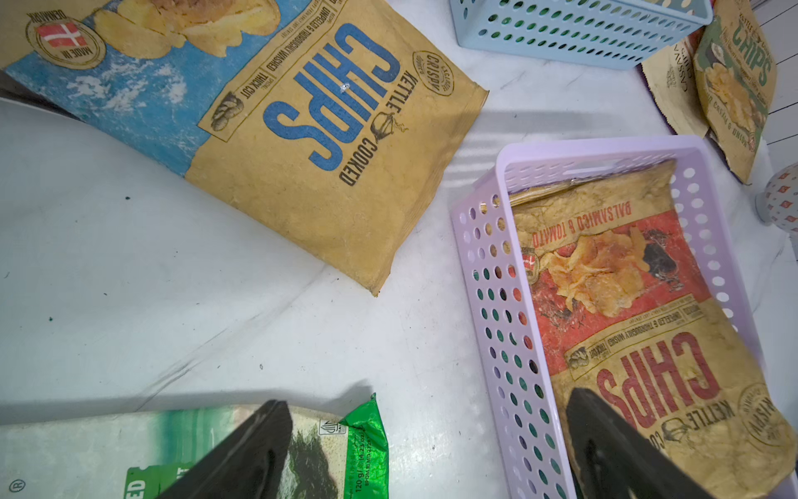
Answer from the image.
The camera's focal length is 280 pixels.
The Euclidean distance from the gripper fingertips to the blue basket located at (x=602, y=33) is 14.7 in.
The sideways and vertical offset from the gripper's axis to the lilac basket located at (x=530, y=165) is 3.1 in right and 2.0 in up.
